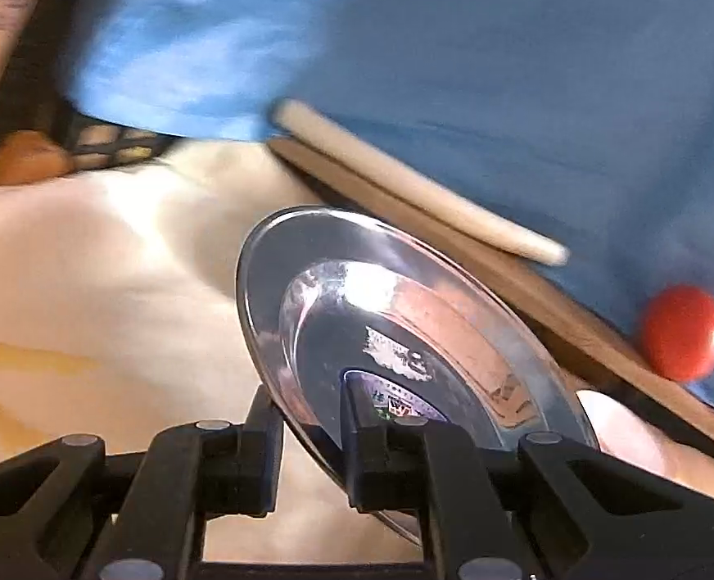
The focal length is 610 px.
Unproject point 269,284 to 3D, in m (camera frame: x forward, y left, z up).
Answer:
(0.186, 0.027, 0.002)

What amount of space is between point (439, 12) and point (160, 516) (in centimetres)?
39.1

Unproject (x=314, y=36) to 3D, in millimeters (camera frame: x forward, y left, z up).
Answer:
(373, 26, 164)

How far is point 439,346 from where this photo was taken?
23.4 cm

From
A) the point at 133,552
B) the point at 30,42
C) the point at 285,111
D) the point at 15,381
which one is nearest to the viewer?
the point at 133,552

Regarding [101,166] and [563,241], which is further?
[563,241]

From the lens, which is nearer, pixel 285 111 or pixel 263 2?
pixel 263 2

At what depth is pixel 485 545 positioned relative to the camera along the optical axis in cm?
6.7

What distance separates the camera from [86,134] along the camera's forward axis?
1.010ft

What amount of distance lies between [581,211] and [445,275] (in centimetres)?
25.6

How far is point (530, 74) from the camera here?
1.342 feet

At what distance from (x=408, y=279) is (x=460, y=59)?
0.23 metres

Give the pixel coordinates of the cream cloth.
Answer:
(20, 310)

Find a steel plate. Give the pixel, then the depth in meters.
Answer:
(413, 334), 0.232 meters

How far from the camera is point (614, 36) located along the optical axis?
1.292 ft

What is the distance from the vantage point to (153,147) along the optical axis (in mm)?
388

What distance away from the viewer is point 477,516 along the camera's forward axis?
7.4 cm

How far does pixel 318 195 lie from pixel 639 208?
0.25 metres

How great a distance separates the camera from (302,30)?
1.195 feet
